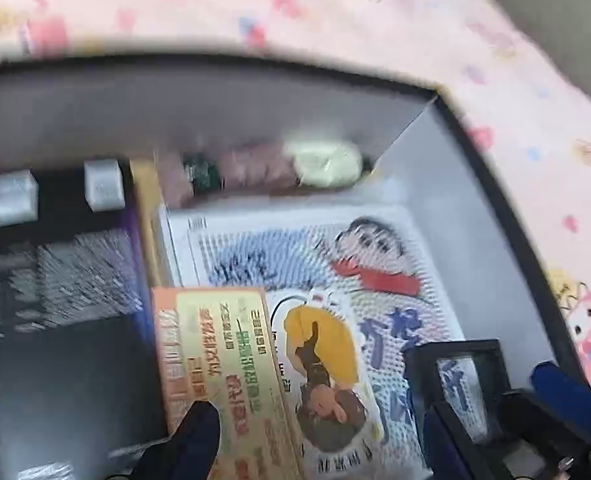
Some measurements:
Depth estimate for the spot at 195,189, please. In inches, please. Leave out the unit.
7.9
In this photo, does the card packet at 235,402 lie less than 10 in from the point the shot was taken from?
yes
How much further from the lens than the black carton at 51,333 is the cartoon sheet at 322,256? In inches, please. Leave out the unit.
3.0
